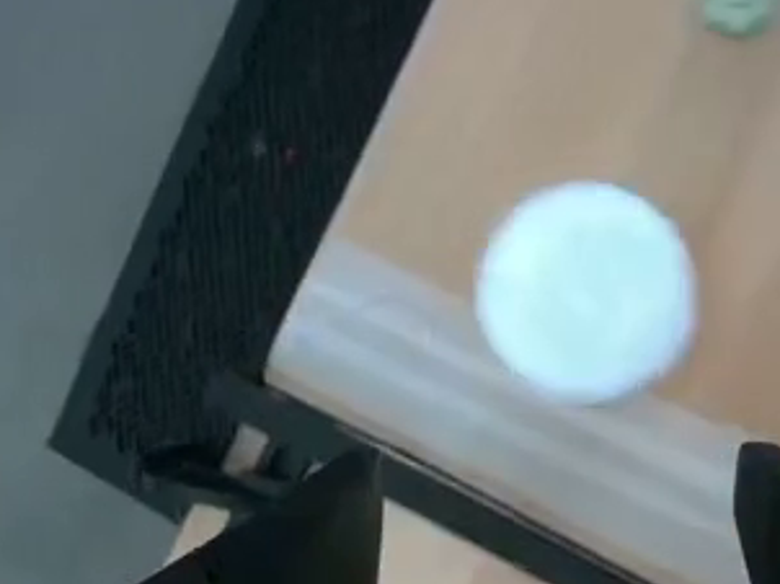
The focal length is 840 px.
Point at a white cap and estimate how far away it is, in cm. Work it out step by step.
Position in the image: (585, 270)
Endpoints: (510, 215), (665, 371)
Size in the image = √((665 - 510)² + (371 - 215)²) = 220 px
Real size ≈ 4.5 cm
Distance = focal length × real size / size in the image = 840 × 4.5 / 220 = 17.2 cm
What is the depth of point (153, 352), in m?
0.71
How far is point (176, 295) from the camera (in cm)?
70.4
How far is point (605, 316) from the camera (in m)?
0.17
